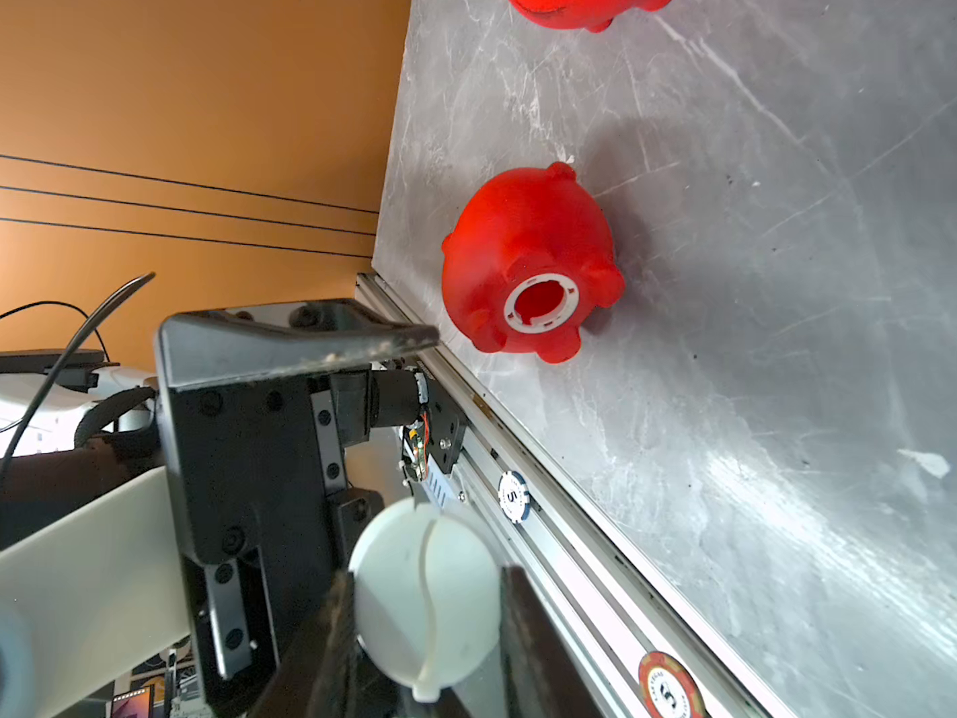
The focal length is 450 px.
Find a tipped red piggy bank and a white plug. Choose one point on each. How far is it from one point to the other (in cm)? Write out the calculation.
Tipped red piggy bank: pixel (530, 263), depth: about 24.7 cm
White plug: pixel (422, 599), depth: about 9.4 cm
Gap in the image plane: about 10.5 cm
Depth gap = 24.7 - 9.4 = 15.3 cm
Straight-line distance = sqrt(gap in the image plane^2 + depth gap^2) = sqrt(10.5^2 + 15.3^2) = 18.6 cm
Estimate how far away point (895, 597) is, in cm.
17.6
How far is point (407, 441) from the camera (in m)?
0.558
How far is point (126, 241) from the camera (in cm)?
63.6
